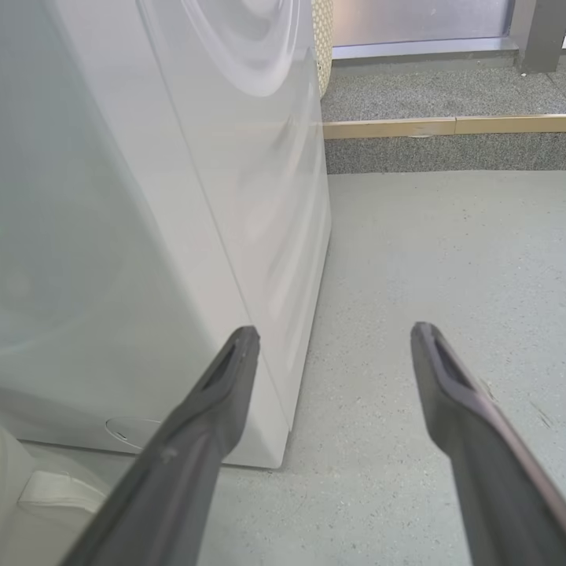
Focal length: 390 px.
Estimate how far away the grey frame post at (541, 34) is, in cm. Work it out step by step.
Physical span ≈ 12.2 cm
Edges: (509, 30), (564, 38)
Apparent span = sqrt((564 - 509)^2 + (38 - 30)^2) = 56 px
Depth = focal length * physical span / apparent span = 390 * 12.2 / 56 = 85.0 cm
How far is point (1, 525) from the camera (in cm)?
24.4
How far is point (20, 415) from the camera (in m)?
0.367
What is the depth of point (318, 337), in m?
0.553
